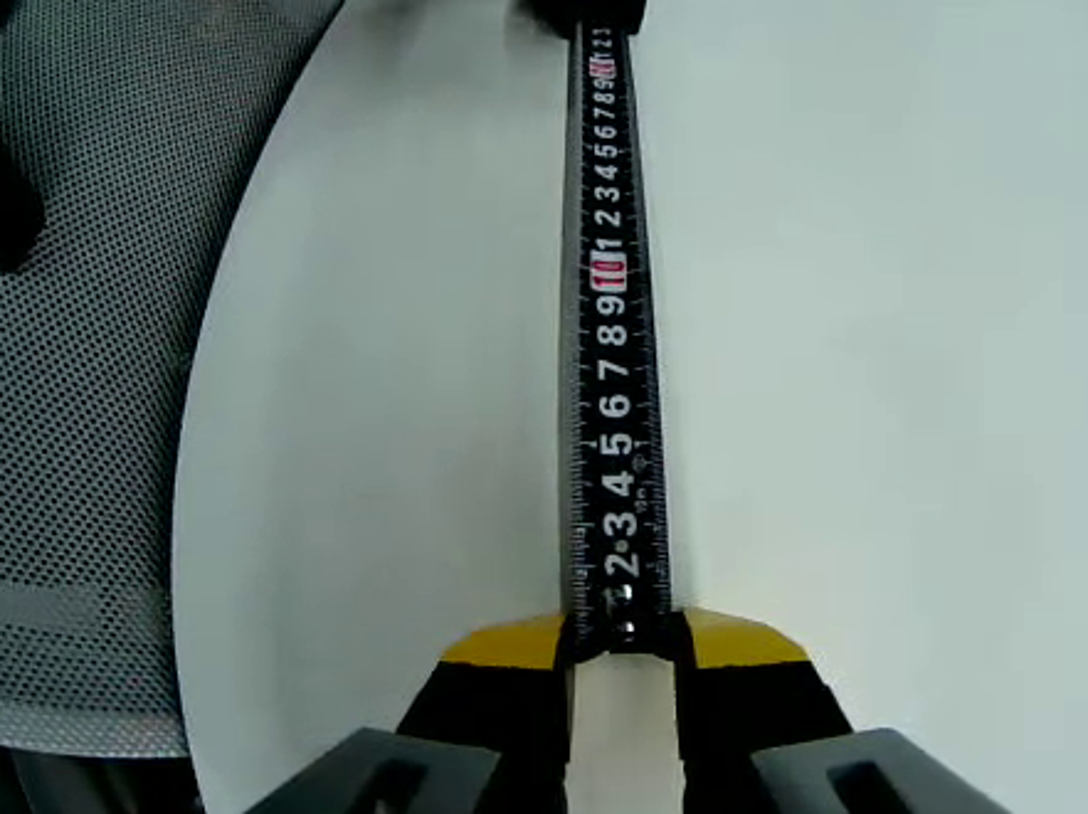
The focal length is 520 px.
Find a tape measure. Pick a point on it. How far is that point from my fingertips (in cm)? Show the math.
Where the fingertips would meet: pixel (626, 607), depth ~ 12.5 cm
Tape measure: pixel (620, 571), depth ~ 11.2 cm
Ahead = object depth - fingertip depth = 11.2 - 12.5 = -1.3 cm
Right of the fingertips ~ -0.2 cm
Down from the fingertips ~ -1.6 cm
Total distance = sqrt(ahead**2 + right**2 + down**2) = sqrt((-1.3)**2 + (-0.2)**2 + (-1.6)**2) = 2.1 cm
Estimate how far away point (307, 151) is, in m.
0.192
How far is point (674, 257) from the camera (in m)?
0.162
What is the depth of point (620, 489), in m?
0.119
